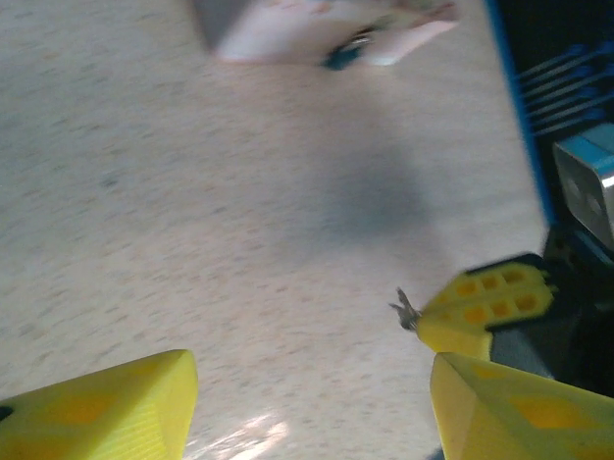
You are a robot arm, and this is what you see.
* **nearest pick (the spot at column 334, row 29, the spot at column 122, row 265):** The spot at column 122, row 265.
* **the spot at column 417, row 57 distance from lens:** 47.7 centimeters.
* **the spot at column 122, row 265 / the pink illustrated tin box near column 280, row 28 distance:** 19.2 centimeters.
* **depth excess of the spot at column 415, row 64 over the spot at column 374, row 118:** 7.3 centimeters.
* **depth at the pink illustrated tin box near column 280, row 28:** 27.0 centimeters.
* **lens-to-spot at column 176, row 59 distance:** 26.9 centimeters.
